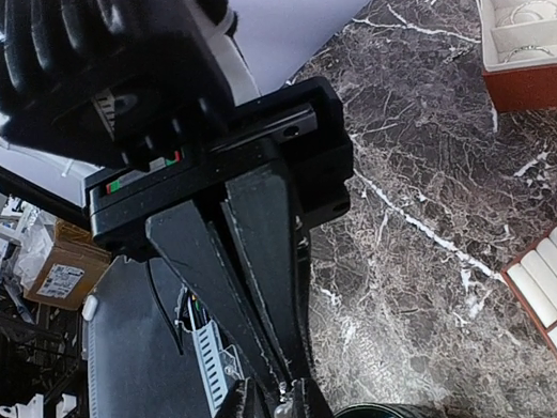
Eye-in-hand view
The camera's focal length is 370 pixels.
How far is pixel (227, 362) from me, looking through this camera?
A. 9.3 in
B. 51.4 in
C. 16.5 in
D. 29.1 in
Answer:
C
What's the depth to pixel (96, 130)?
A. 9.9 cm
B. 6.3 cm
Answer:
B
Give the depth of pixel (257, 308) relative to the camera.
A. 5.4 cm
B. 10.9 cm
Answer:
B
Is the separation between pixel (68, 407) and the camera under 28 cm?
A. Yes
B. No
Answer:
B
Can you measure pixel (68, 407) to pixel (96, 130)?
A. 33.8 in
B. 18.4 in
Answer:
A
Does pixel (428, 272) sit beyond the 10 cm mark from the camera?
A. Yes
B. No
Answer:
A
